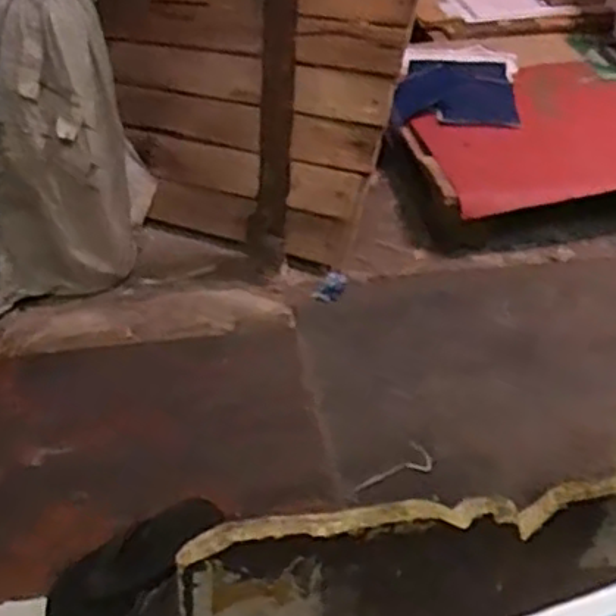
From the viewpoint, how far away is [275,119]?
1.520m

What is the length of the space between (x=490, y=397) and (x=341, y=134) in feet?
1.938

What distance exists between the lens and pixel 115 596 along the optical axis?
3.459ft

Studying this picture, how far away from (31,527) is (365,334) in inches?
25.79

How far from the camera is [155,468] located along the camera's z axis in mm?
1266

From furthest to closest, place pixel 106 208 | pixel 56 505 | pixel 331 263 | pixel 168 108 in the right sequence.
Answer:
pixel 168 108
pixel 331 263
pixel 106 208
pixel 56 505

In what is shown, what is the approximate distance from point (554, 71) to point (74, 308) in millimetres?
1381

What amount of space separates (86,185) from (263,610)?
0.969 meters

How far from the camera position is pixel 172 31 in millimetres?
1826

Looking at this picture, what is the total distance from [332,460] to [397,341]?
0.276 m

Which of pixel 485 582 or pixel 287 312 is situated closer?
pixel 485 582

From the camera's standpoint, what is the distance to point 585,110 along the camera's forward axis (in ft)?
7.274

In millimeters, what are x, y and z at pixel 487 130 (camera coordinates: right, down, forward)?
(445, -444, 2196)

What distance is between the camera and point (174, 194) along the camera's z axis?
2048 millimetres

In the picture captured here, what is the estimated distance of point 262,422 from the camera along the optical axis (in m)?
1.304

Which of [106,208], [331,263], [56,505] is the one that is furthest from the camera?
[331,263]

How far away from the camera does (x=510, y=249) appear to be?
187.2 cm

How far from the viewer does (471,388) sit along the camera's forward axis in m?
1.297

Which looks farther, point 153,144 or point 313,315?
point 153,144

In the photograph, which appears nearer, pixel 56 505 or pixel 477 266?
pixel 56 505

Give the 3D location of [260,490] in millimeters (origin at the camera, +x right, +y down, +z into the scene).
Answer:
(-73, 280, 1308)

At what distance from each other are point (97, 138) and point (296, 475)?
2.131 feet

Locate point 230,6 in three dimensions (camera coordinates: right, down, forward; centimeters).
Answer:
(-17.2, -65.9, 187.3)
